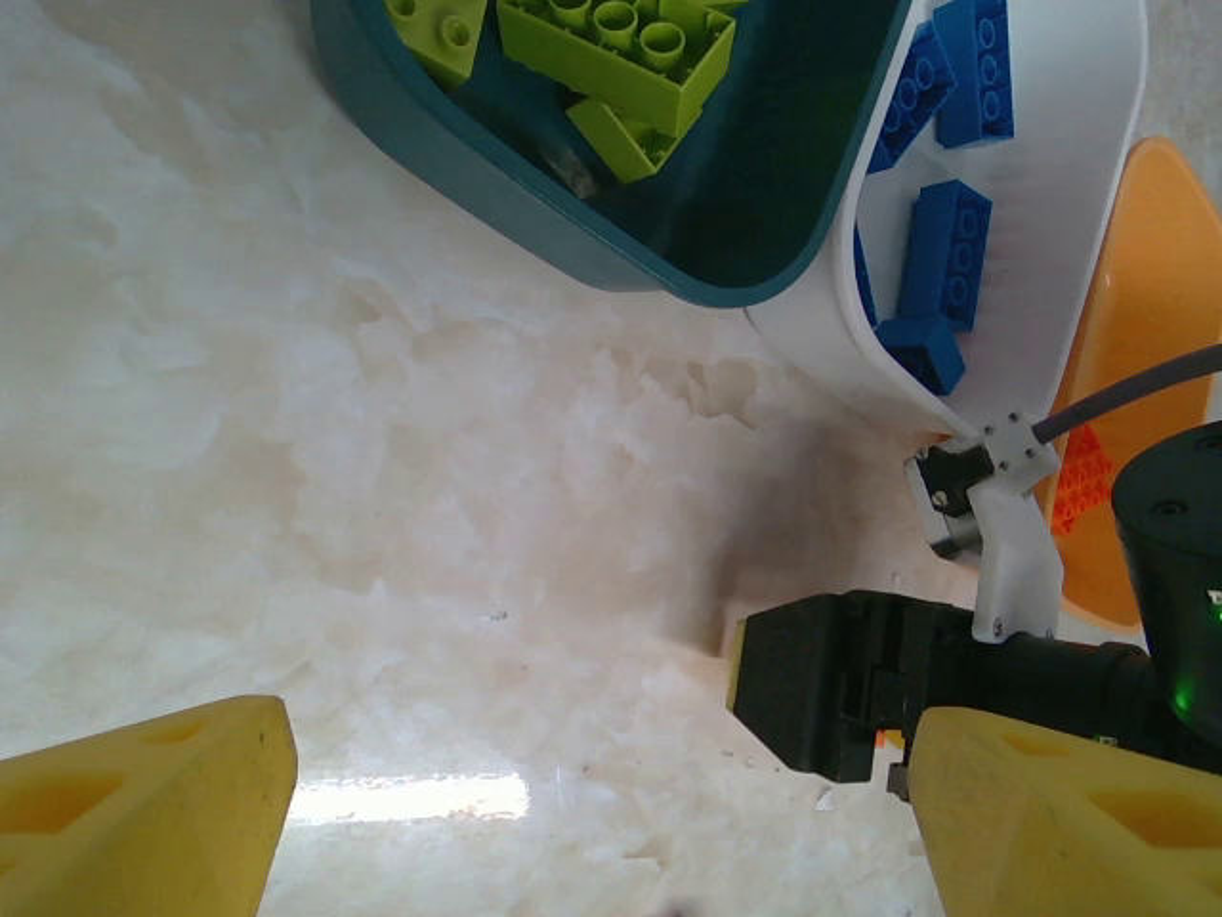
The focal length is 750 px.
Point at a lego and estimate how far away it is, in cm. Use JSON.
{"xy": [948, 237], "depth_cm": 34.2}
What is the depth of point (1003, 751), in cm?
7.7
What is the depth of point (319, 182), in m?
0.213
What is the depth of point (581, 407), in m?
0.269
